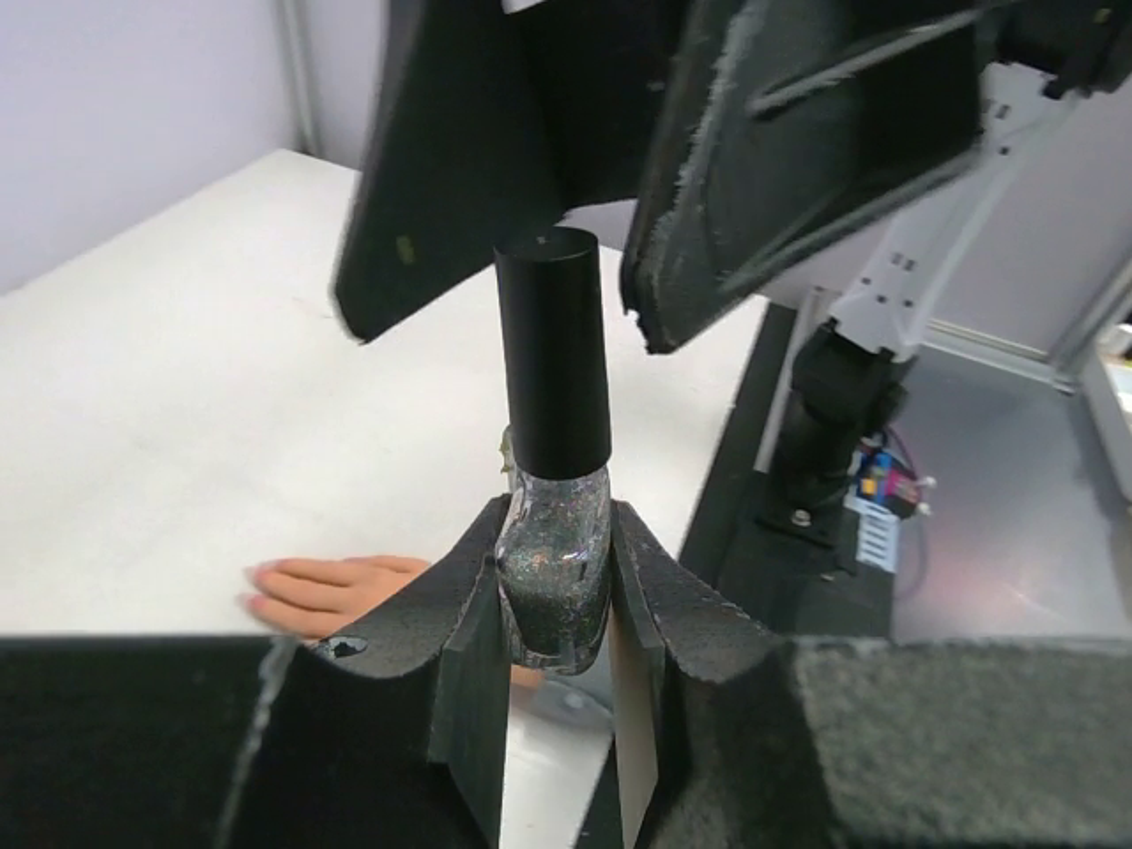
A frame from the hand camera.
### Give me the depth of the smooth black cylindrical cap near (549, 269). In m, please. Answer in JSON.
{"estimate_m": 0.094}

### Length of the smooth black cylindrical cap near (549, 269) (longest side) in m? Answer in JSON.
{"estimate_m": 0.039}

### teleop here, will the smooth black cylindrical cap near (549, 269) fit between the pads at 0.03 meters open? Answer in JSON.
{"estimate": true}

